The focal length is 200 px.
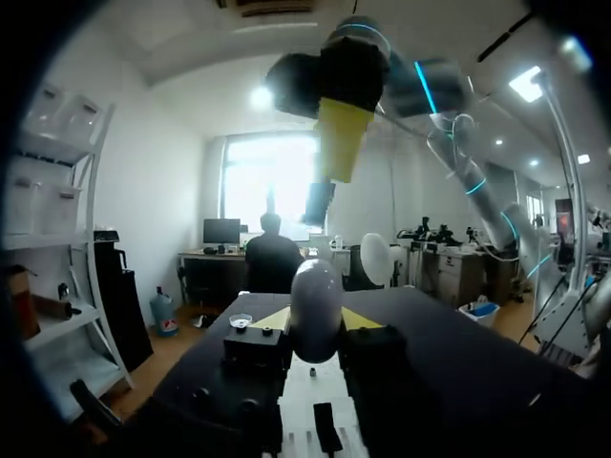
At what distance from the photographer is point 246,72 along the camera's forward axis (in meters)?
1.475

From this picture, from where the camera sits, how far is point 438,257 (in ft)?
6.108

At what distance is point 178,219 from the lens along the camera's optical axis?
2.171 meters

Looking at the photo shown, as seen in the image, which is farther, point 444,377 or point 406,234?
point 406,234

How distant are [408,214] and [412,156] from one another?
977mm

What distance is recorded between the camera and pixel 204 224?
8.271ft

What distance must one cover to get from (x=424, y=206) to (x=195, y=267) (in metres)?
3.509

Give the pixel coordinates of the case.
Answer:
(316, 295)

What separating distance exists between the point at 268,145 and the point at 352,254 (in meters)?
2.261

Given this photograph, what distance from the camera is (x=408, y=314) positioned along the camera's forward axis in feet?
1.590

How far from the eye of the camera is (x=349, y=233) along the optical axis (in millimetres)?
2988

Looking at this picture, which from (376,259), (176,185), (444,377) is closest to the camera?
(444,377)

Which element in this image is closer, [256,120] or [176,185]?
[176,185]

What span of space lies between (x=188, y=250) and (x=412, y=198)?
3.426 meters

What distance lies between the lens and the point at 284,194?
2.978 meters

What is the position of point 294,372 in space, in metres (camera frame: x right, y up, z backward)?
(-0.033, -0.230, -0.274)

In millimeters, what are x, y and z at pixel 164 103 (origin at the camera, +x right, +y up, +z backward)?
(-1781, 1548, -1497)

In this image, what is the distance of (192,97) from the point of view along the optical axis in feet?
5.369
